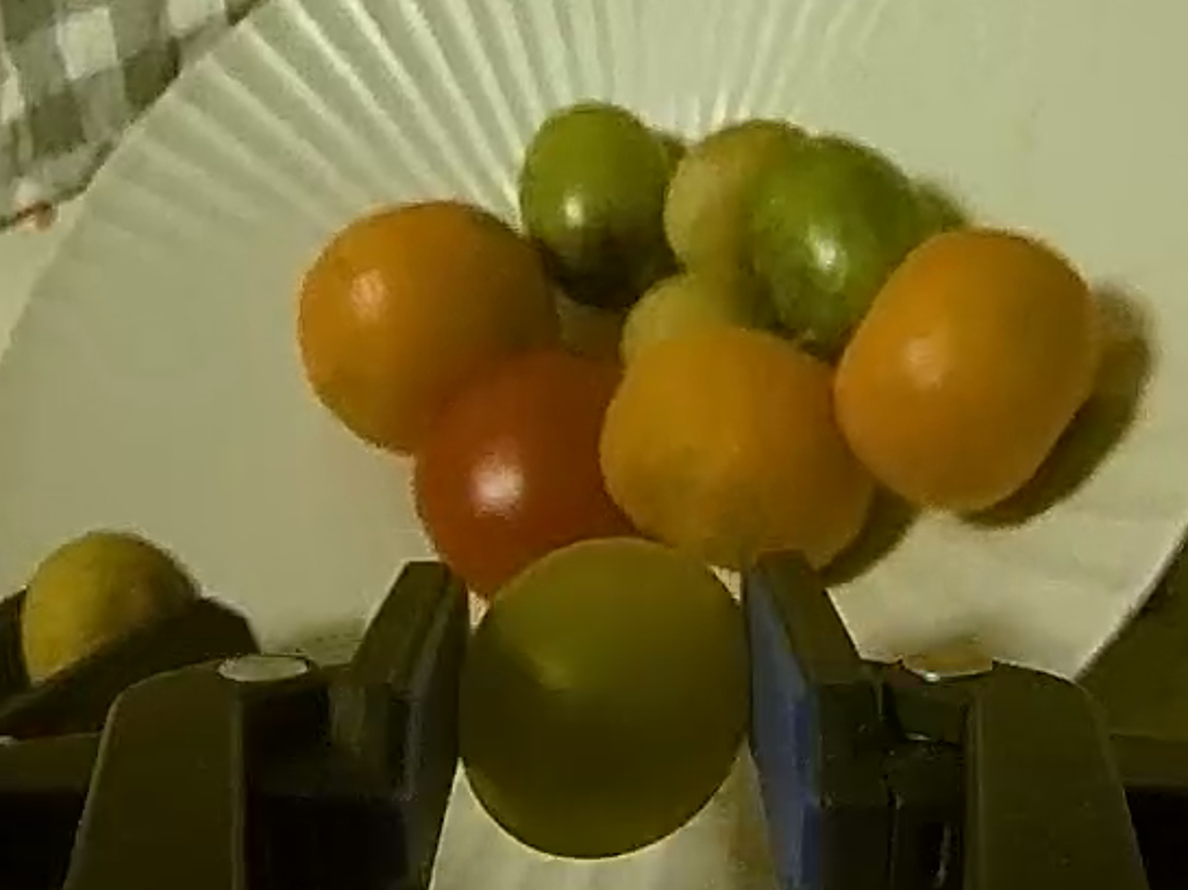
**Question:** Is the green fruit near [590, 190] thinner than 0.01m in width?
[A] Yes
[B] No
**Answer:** B

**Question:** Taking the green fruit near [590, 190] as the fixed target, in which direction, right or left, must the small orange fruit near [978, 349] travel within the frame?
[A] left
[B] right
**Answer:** A

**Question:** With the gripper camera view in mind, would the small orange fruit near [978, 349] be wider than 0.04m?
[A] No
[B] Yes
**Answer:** A

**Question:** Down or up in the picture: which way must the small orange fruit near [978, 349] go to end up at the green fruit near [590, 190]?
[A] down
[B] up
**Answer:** B

